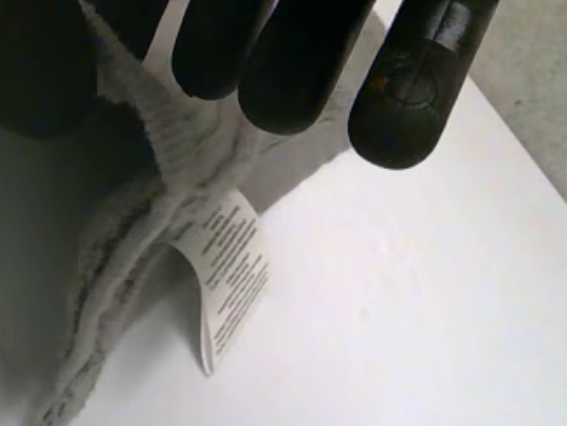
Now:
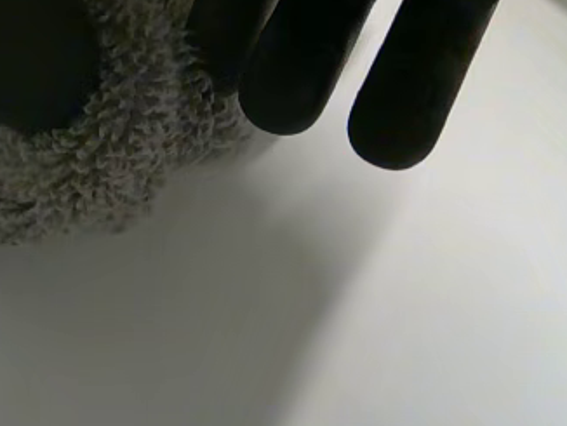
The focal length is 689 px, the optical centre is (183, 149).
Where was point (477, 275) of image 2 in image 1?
[319, 423]
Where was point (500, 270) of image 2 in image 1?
[342, 417]
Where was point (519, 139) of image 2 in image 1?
[400, 257]
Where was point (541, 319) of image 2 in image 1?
out of view
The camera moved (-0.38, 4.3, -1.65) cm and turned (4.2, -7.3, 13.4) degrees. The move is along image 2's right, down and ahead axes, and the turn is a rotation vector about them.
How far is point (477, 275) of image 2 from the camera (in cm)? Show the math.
In image 1: (319, 423)
Lens distortion: small
With the camera's turn undone = (319, 423) rotated by (-4.2, 7.3, -13.4) degrees = (490, 443)
Disparity in y = 443 − 275 = 168 px
Pixels from centre = 443 − 149 = 294 px
Depth = (focal length × move down − pixels from centre × move ahead) / disparity = (689 × 4.3 − 294 × (-1.65)) / 168 = (2962.7 − (-485.1)) / 168 = 3447.8 / 168 = 20.5 cm
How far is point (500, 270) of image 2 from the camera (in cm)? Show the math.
In image 1: (342, 417)
Lens distortion: small
With the camera's turn undone = (342, 417) rotated by (-4.2, 7.3, -13.4) degrees = (513, 431)
Disparity in y = 431 − 270 = 161 px
Pixels from centre = 431 − 149 = 282 px
Depth = (focal length × move down − pixels from centre × move ahead) / disparity = (689 × 4.3 − 282 × (-1.65)) / 161 = (2962.7 − (-465.3)) / 161 = 3428 / 161 = 21.3 cm
